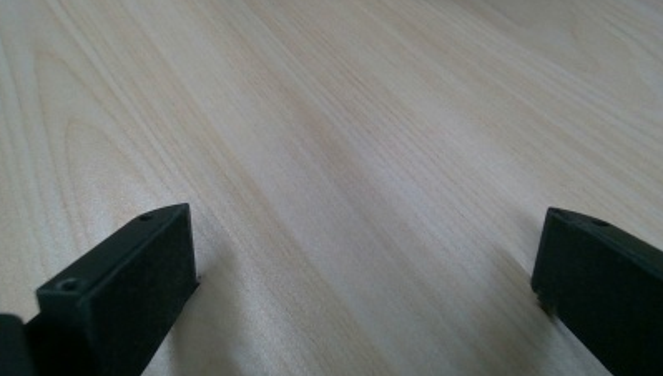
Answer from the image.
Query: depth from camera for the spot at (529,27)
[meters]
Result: It's 0.145m away.
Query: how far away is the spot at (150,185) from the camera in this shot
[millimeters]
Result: 109mm, roughly.
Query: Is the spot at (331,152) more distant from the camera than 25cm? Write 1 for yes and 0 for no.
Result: 0
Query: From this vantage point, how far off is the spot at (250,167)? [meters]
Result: Looks like 0.113m.
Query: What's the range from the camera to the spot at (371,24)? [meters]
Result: 0.145m, roughly.
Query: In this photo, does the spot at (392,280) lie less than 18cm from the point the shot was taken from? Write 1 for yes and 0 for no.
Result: 1
